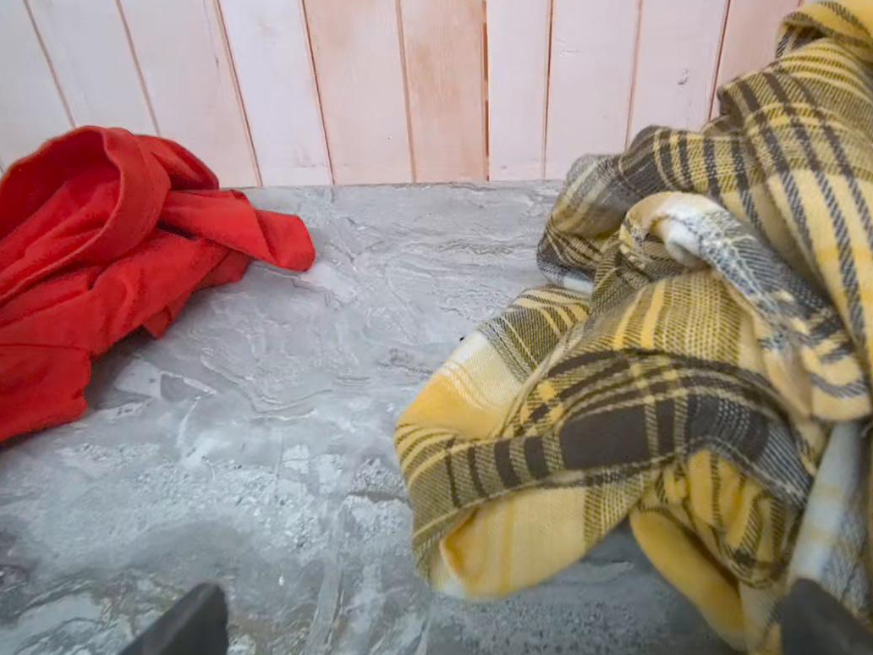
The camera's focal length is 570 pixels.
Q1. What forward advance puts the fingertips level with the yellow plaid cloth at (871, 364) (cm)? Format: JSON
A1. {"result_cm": 4.0}

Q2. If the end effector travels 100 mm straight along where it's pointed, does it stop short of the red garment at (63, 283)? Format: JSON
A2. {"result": true}

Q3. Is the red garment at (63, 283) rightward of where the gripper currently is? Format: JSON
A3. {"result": false}

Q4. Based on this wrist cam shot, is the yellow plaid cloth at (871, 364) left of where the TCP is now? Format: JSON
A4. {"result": false}

